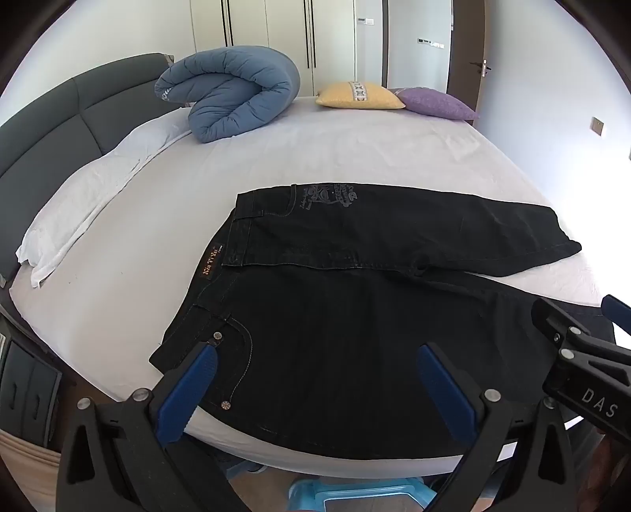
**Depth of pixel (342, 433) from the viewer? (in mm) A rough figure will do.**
196 mm

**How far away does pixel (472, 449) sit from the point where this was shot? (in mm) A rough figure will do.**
42 mm

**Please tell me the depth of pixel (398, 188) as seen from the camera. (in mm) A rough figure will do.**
450 mm

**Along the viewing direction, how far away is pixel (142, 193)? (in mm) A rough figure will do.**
605 mm

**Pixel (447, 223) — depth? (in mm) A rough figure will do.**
372 mm

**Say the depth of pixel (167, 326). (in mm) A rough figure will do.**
301 mm

